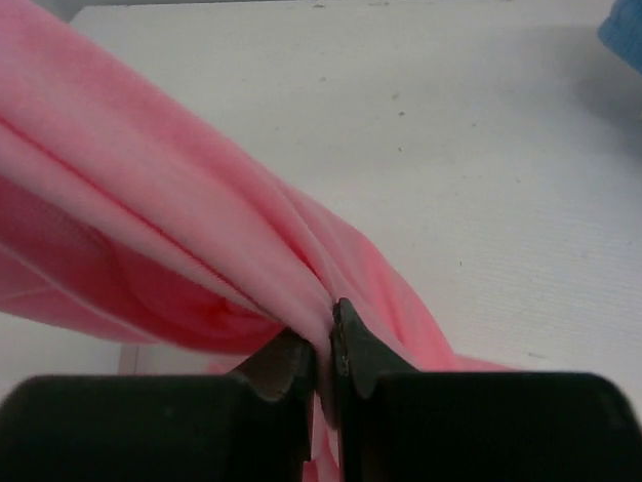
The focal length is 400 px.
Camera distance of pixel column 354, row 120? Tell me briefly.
Roughly 40.4 cm.
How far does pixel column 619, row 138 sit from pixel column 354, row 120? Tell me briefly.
Straight line: 23.4 cm.
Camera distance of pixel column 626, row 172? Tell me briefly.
The camera is 31.6 cm from pixel column 626, row 172.
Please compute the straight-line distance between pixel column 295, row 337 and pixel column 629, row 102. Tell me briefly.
It comes to 40.5 cm.
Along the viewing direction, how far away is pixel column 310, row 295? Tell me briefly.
Approximately 12.1 cm.
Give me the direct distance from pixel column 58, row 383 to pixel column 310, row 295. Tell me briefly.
Just about 8.9 cm.
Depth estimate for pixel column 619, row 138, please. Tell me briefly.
Estimated at 33.4 cm.
